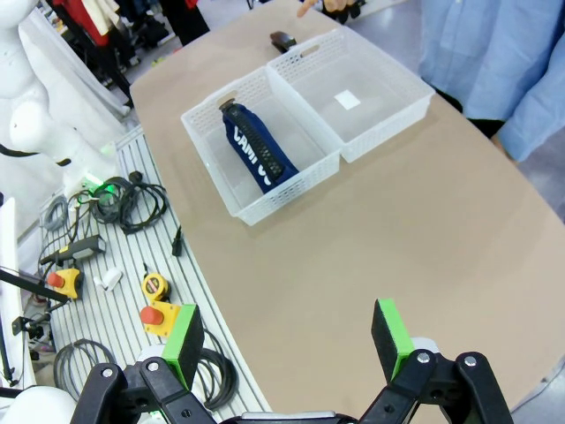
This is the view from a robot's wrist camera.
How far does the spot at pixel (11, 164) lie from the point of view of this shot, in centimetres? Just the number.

146.5

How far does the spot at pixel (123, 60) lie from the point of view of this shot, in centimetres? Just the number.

251.5

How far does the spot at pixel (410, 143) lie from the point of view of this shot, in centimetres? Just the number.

56.3

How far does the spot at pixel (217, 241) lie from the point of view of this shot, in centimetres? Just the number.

57.8

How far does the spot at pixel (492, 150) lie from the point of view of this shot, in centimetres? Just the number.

51.3

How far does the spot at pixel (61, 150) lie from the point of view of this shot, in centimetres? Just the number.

71.8

